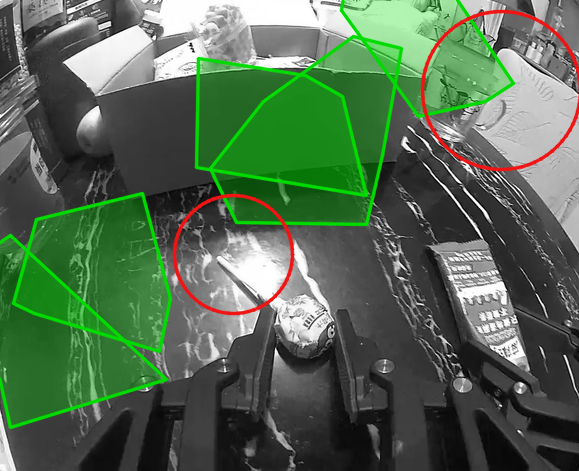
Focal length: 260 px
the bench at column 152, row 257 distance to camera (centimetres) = 14.7
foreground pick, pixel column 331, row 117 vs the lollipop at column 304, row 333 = lollipop at column 304, row 333
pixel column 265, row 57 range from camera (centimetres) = 31.3
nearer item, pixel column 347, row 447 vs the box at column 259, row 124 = pixel column 347, row 447
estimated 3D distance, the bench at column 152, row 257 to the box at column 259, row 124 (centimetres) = 10.7
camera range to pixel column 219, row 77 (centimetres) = 12.4
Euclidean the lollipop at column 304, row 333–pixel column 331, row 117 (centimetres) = 14.0
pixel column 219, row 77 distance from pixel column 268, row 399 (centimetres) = 16.7
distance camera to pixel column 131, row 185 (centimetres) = 16.7
